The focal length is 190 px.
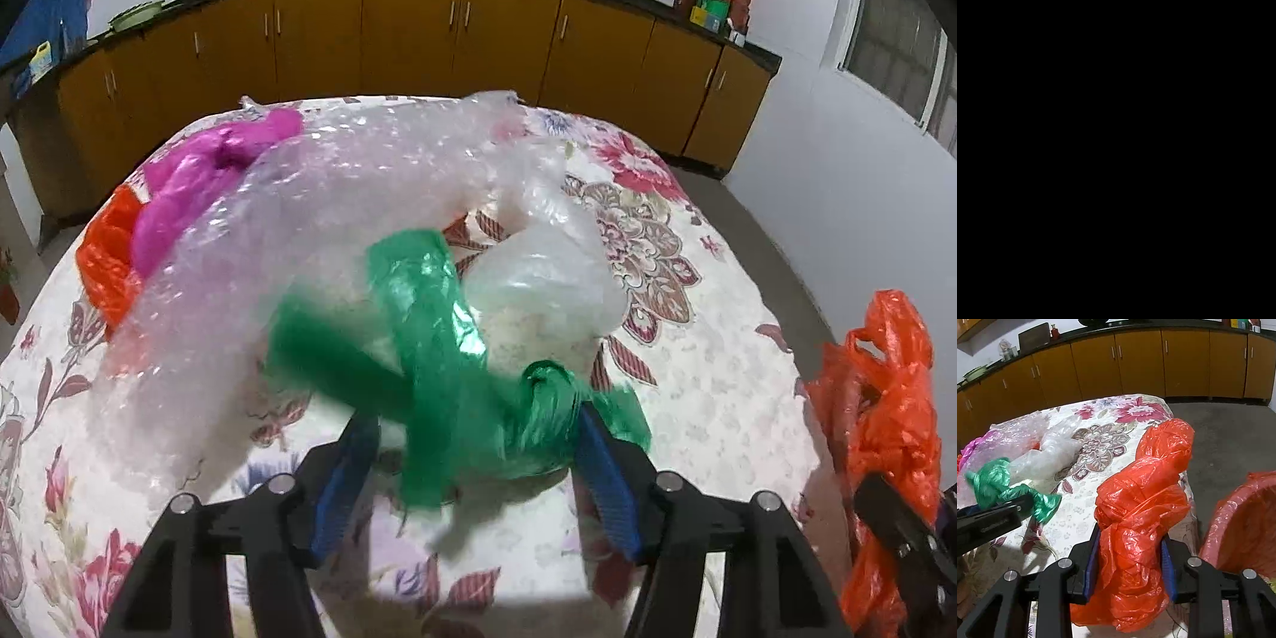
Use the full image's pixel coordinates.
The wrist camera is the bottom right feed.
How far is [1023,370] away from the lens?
1386 mm

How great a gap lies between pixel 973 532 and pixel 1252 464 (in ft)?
3.847

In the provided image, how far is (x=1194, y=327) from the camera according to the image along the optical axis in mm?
1027

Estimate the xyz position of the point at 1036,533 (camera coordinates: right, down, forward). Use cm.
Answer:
(-9.1, 6.1, 18.9)

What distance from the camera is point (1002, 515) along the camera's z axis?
0.437 feet

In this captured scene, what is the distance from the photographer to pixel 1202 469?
0.915m

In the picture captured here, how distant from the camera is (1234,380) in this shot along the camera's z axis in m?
1.284

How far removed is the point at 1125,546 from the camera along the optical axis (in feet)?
0.294

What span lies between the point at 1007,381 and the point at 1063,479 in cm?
187.1

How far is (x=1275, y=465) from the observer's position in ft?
2.678

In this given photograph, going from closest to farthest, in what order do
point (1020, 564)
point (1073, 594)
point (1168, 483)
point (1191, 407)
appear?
1. point (1073, 594)
2. point (1168, 483)
3. point (1020, 564)
4. point (1191, 407)

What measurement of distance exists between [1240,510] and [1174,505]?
0.114m

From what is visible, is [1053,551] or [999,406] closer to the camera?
[1053,551]

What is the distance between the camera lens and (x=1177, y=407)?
4.854 ft

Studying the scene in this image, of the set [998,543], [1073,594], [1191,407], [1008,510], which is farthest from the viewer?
[1191,407]

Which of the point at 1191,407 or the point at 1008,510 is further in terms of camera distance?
the point at 1191,407

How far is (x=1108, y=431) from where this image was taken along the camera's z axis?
32.1 cm

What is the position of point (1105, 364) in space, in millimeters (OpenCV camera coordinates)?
(-113, -964, 1358)

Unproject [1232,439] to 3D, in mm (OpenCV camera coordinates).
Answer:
(770, -266, 1056)

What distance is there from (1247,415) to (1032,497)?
174.0 cm

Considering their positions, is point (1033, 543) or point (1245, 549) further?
point (1245, 549)

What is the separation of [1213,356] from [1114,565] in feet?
5.720

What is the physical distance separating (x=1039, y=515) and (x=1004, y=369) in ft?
6.278
